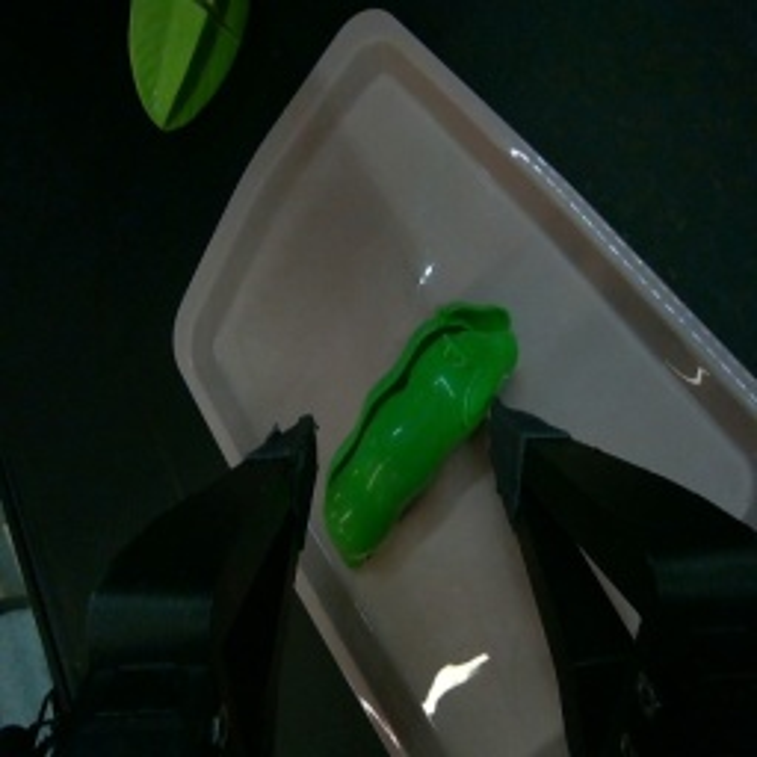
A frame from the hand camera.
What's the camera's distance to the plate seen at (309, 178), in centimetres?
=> 20.3
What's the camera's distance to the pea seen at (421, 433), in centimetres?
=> 14.6
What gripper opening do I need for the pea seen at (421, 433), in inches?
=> 1.1
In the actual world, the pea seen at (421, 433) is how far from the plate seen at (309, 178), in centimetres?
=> 10.7
